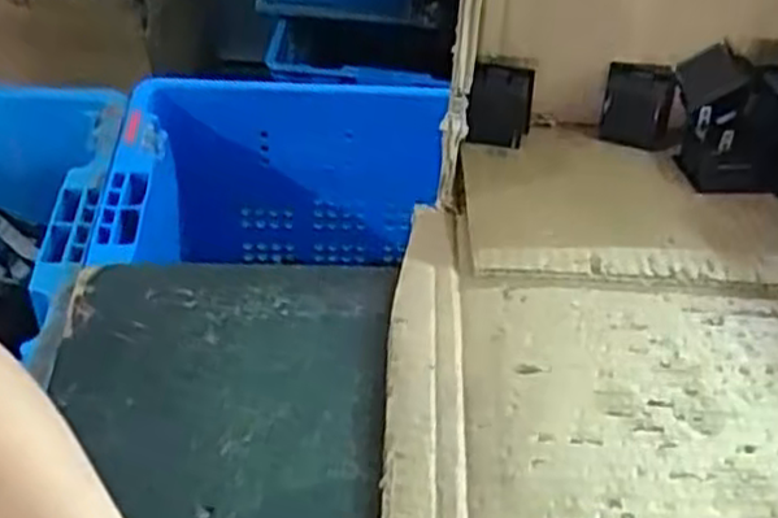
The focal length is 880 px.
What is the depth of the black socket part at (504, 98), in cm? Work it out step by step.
Opposite edges: (500, 60), (500, 147)
True size ≈ 5.1 cm
Size in the image = 147 − 60 = 87 px
Depth = focal length × true size ÷ size in the image = 880 × 5.1 ÷ 87 = 51.6 cm
